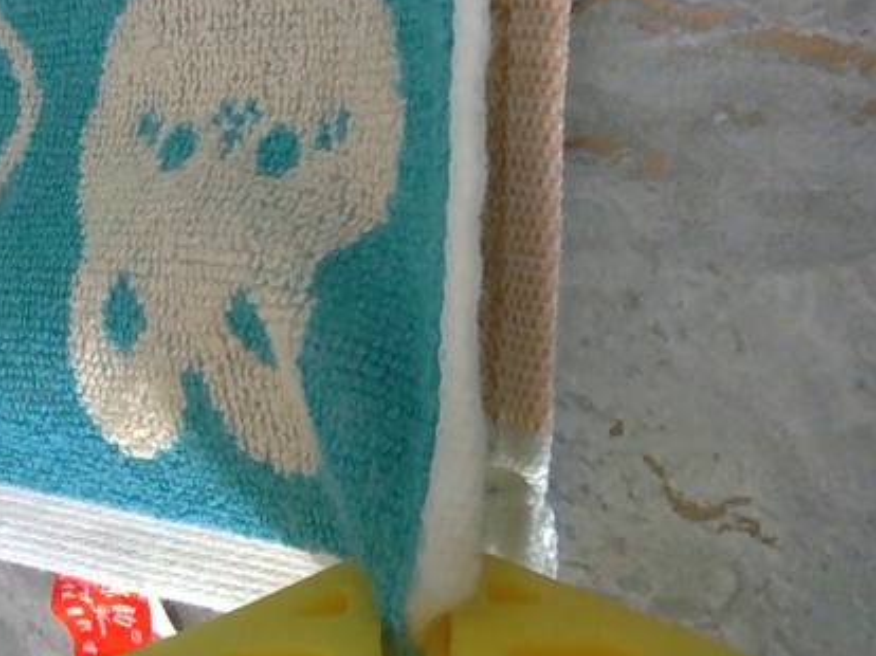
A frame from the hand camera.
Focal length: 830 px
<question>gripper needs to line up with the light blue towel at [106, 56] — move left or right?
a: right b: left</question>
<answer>b</answer>
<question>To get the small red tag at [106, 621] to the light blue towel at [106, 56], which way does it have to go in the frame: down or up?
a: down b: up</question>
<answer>b</answer>
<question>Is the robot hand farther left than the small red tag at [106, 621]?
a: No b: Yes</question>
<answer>a</answer>
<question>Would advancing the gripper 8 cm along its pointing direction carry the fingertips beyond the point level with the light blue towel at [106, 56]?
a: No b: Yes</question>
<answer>b</answer>
